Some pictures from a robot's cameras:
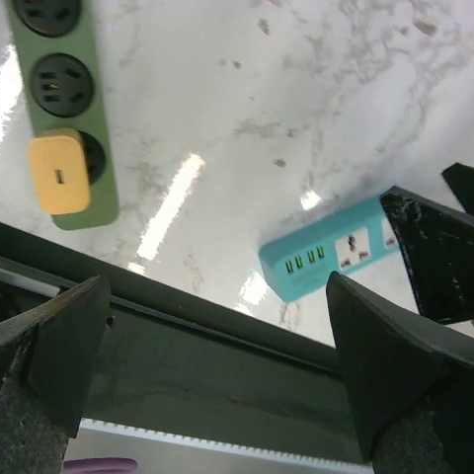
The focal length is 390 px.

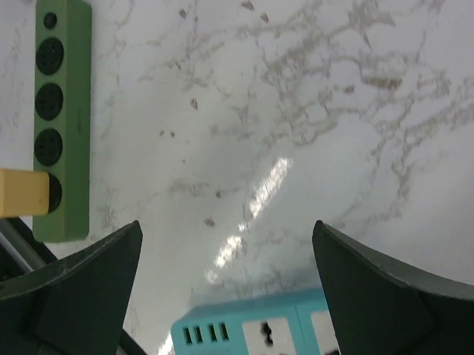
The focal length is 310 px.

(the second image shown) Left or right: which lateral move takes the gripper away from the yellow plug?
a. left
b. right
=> b. right
